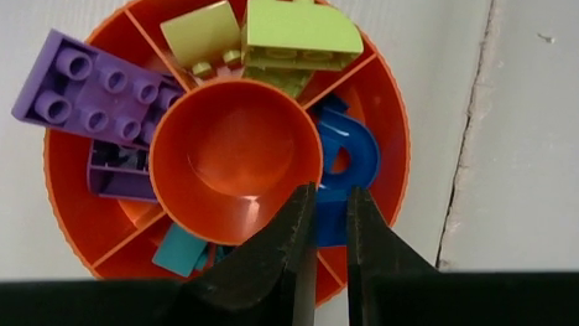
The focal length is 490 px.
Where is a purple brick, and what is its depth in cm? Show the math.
Pixel: (81, 91)
Opposite edges: (83, 135), (116, 56)
Span in the image = sqrt((116 - 83)^2 + (135 - 56)^2) = 86 px
True span ≈ 3.1 cm
Distance = focal length * true span / span in the image = 490 * 3.1 / 86 = 17.7 cm
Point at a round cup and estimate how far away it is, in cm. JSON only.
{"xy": [234, 146], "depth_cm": 26.1}
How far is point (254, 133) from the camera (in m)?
0.259
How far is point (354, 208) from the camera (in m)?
0.121
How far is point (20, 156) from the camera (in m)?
0.266
